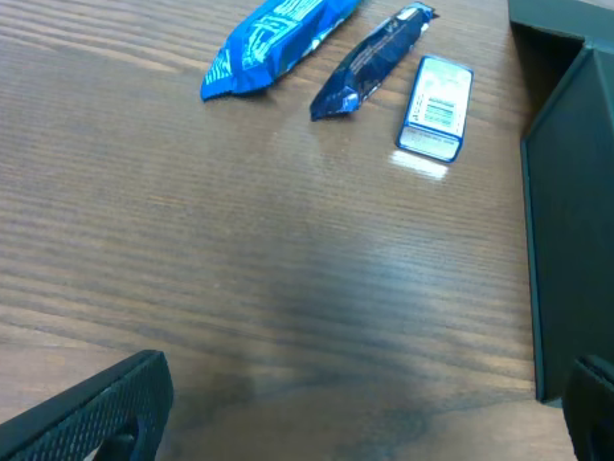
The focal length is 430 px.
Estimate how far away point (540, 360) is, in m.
0.214
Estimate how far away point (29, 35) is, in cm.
27.5
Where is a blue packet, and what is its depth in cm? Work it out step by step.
Pixel: (377, 54)
Edges: (355, 47), (385, 77)
Apparent span = √((385 − 355)² + (77 − 47)²) = 42 px
Actual span ≈ 2.9 cm
Distance from the camera = focal length × actual span / apparent span = 430 × 2.9 / 42 = 29.7 cm
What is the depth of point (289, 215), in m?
0.237
